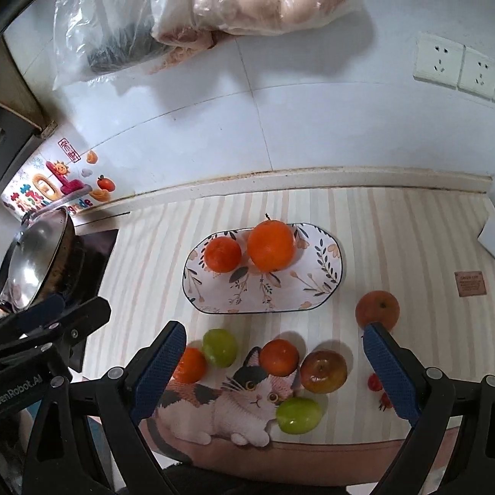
If paper is unrolled rightward across the image from beyond both, which of the orange @ [223, 253] or the brown fruit @ [323, 368] vanishes under it first?
the orange
With x increasing rightward in the image, would sorting the list [the brown fruit @ [323, 368], the orange @ [223, 253]] by descending x leave it unchanged?
yes
Compared with the orange @ [223, 253], does the brown fruit @ [323, 368] have more room between it and the photo's top edge?
yes
